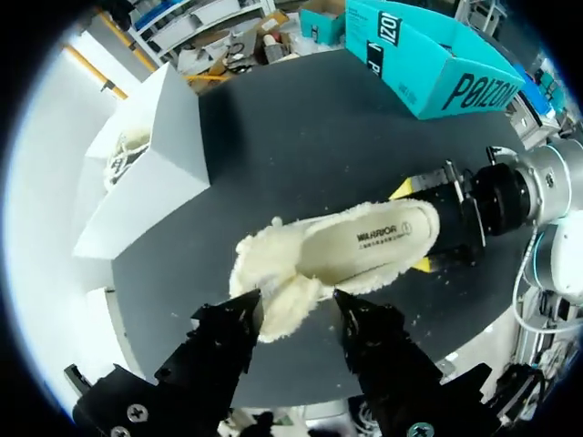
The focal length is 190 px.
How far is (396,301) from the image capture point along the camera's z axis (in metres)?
0.223

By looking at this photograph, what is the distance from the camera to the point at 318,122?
0.290 m

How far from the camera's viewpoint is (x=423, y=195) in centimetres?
24.1

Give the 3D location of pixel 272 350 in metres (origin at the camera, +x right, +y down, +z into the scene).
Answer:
(-0.036, 0.186, 0.239)

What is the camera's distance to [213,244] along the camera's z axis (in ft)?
0.929

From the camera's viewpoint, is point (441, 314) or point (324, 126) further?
point (324, 126)

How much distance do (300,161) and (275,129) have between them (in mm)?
81

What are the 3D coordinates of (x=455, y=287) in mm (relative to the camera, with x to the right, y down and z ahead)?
(242, 96, 207)

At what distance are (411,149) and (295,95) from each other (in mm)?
233

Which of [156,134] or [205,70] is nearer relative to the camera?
[156,134]

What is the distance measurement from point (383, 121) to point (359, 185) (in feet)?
0.436

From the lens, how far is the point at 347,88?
294 millimetres

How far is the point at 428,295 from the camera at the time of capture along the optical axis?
0.215 meters

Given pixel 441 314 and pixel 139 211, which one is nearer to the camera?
pixel 441 314

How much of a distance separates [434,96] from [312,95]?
0.221 meters

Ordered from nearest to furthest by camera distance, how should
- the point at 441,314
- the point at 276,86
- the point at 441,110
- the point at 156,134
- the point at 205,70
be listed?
1. the point at 156,134
2. the point at 441,314
3. the point at 441,110
4. the point at 276,86
5. the point at 205,70

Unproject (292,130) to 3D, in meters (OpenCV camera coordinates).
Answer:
(-0.007, -0.156, 0.295)

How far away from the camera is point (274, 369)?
23.3cm

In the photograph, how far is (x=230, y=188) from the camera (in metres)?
0.296

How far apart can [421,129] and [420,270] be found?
0.238 m

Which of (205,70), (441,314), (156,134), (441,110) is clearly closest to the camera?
(156,134)

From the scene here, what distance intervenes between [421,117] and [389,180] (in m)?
0.155

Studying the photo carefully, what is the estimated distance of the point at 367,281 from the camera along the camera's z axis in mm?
203
